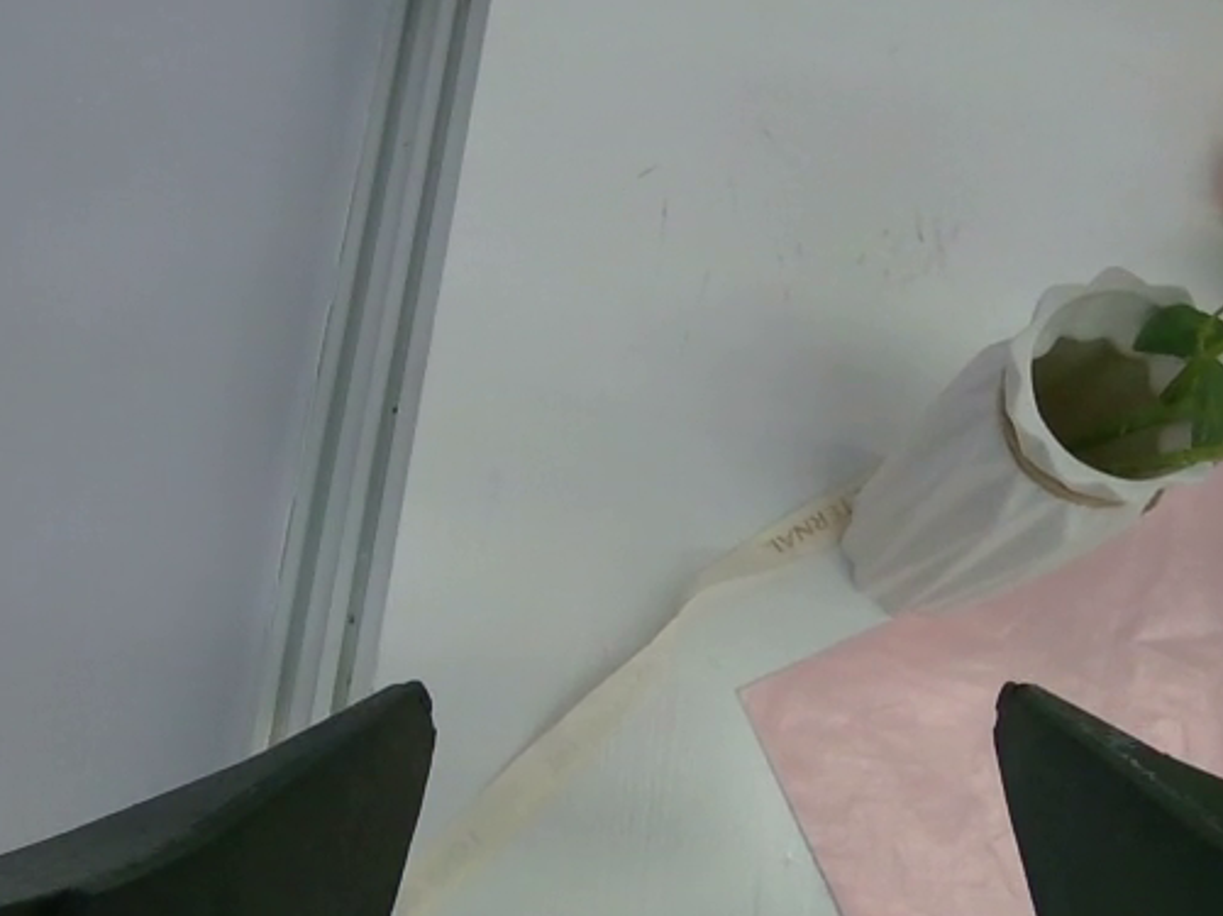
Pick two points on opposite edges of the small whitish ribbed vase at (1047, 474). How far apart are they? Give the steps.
Real size ~ 7.5 cm
Edges: (970, 364), (1097, 546)
Size in pixels = sqrt((1097 - 970)**2 + (546 - 364)**2) = 222 px
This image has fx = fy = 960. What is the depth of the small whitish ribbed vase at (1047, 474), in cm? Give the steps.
Depth = focal length * real size / size in pixels = 960 * 7.5 / 222 = 32.4 cm
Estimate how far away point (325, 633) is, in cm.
51.3
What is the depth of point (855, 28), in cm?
56.0
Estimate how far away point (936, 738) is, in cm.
49.4
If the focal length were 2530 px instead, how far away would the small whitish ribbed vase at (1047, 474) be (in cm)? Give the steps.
Depth = focal length * real size / size in pixels = 2530 * 7.5 / 222 = 85.5 cm
